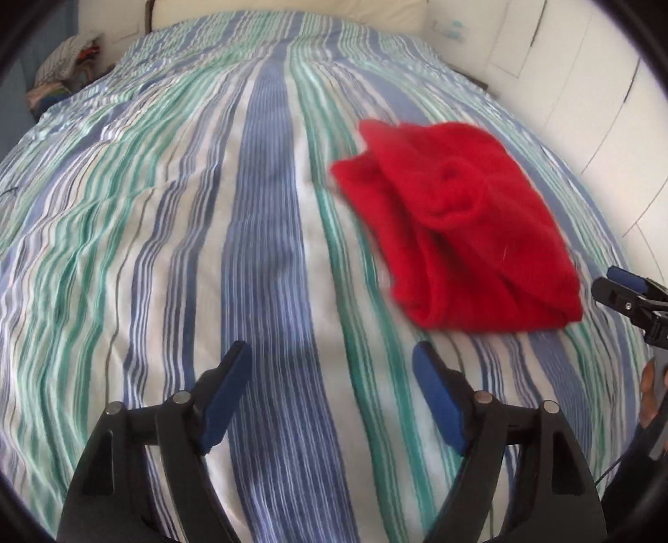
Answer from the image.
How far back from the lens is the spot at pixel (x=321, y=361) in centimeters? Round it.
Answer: 13 cm
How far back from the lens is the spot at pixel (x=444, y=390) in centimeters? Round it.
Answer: 8 cm
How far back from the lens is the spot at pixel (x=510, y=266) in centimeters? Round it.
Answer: 13 cm
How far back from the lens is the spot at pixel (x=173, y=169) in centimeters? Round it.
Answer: 19 cm
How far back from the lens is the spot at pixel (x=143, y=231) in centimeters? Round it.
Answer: 15 cm
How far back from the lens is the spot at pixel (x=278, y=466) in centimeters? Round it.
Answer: 10 cm
